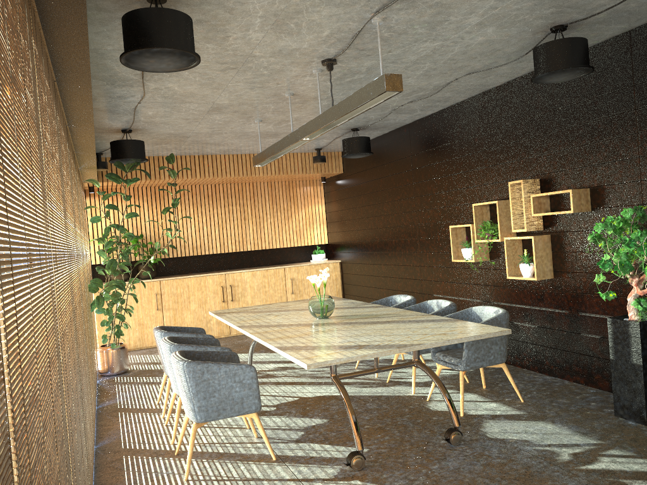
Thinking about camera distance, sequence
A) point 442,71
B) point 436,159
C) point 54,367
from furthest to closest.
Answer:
point 436,159 → point 442,71 → point 54,367

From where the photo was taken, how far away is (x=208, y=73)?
545 centimetres

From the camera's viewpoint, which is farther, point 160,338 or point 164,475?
point 160,338

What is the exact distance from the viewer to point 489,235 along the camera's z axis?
22.6ft

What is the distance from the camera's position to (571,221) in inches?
236

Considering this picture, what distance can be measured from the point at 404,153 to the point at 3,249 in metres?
8.16

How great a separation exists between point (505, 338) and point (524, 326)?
4.51 ft

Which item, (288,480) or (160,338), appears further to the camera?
(160,338)

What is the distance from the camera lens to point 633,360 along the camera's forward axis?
4.81 meters

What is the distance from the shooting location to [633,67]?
16.9 feet

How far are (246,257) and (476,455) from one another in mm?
8158

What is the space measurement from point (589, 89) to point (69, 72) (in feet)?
15.7

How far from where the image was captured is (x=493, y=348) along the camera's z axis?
5.51 metres

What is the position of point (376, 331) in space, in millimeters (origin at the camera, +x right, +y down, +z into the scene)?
(484, 805, 5082)

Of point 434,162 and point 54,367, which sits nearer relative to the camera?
point 54,367

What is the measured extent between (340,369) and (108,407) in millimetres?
2953

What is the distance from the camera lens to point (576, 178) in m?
5.87

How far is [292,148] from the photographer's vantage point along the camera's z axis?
657 cm

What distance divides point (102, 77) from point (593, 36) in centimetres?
465

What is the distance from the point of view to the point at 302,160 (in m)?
11.1

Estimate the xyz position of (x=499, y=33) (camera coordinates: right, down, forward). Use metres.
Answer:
(1.56, -1.86, 4.97)

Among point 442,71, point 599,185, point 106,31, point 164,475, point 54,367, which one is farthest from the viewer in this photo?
point 442,71

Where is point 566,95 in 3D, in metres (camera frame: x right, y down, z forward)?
(2.56, -1.56, 5.91)
